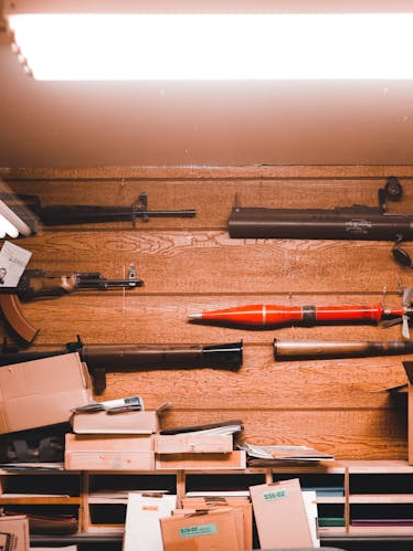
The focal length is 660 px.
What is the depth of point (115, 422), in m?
2.85
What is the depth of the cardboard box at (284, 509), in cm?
273.2
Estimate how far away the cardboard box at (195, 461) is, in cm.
285.0
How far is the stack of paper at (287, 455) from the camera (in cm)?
284.8
